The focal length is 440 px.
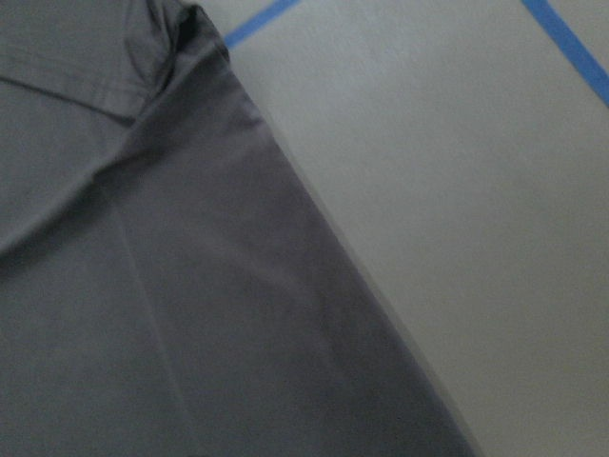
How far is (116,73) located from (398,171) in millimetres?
192

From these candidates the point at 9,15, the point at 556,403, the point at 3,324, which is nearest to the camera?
the point at 556,403

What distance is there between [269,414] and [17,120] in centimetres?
26.2

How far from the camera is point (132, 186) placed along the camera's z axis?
27.5 centimetres

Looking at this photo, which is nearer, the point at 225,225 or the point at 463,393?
the point at 463,393

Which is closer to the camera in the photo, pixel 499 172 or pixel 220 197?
pixel 499 172

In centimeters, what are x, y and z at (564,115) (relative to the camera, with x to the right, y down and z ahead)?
(12.8, -5.5, 21.8)

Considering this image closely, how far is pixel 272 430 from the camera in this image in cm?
23.4

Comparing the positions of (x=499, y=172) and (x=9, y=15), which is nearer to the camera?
(x=499, y=172)

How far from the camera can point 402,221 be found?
0.232 metres

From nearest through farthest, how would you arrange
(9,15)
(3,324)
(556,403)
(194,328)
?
1. (556,403)
2. (194,328)
3. (3,324)
4. (9,15)

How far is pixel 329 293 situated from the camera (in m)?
0.236

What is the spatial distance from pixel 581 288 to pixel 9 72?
385mm

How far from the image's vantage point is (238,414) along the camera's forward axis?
23.9 centimetres

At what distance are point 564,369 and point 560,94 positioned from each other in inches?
5.26

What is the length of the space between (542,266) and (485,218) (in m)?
0.034

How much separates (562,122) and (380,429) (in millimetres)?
178

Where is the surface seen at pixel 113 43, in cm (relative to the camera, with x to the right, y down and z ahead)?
(-12.7, -12.1, 29.0)

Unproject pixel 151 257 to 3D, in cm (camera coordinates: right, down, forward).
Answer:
(-9.3, 1.8, 26.6)

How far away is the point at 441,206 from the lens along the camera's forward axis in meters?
0.228

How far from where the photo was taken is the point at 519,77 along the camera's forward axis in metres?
0.225

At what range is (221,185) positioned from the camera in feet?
0.858

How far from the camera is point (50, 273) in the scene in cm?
28.3
